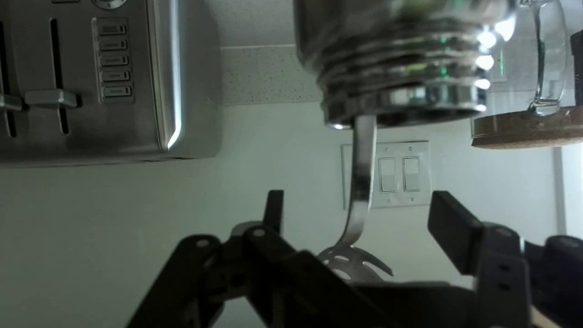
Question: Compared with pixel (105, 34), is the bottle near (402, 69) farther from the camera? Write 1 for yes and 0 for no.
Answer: 0

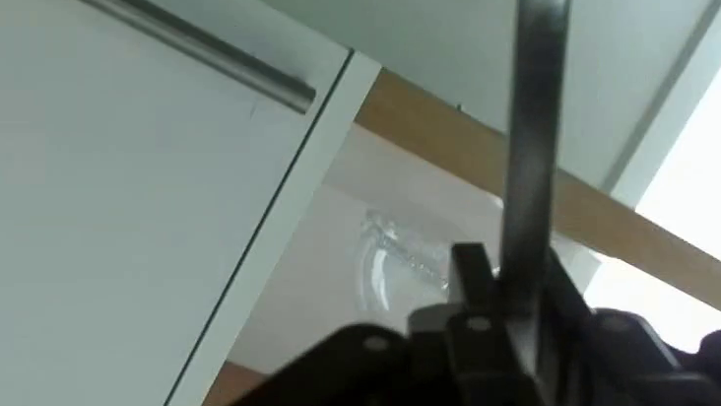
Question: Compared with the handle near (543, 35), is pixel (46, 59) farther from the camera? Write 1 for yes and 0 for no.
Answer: 1

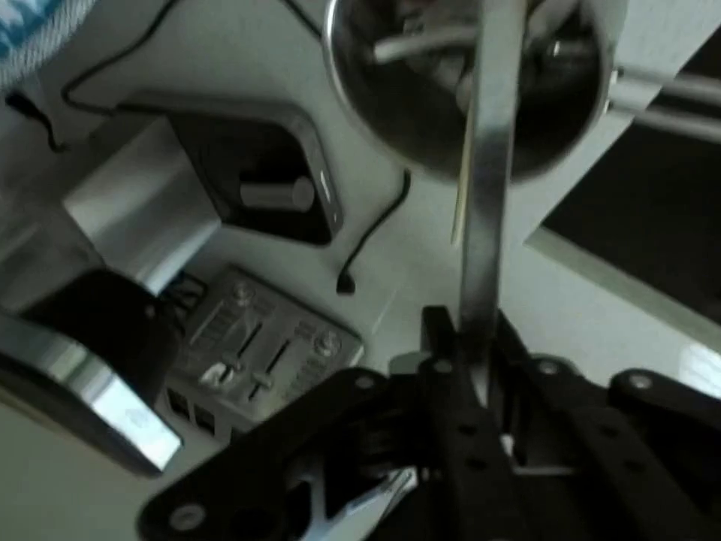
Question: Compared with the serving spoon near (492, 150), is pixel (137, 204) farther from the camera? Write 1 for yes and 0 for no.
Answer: 1

